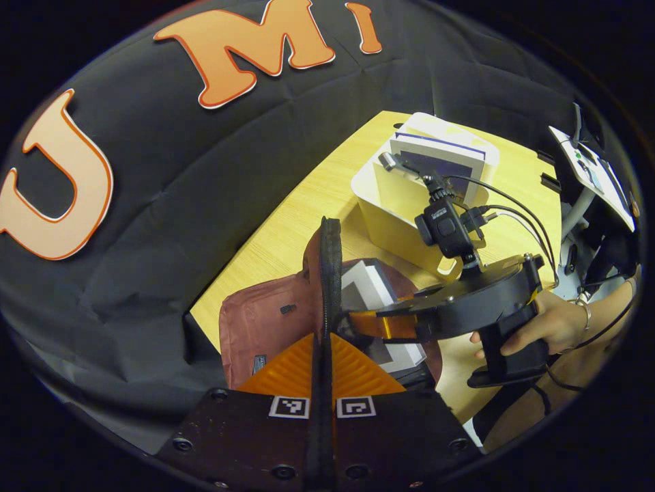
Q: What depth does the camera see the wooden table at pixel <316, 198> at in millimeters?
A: 625 mm
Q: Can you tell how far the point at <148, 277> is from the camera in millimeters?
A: 344 mm
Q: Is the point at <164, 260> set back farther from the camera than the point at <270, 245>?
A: no
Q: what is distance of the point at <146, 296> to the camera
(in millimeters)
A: 359 mm
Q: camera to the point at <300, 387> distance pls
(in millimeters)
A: 80 mm
